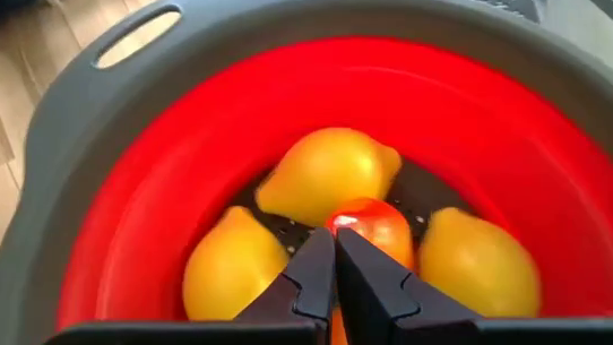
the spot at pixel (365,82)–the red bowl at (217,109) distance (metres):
0.058
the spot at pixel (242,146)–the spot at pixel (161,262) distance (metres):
0.054
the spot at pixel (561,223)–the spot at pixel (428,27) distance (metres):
0.080
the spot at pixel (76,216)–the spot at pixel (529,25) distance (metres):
0.152
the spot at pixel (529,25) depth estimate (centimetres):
11.4
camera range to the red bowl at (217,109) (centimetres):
13.7
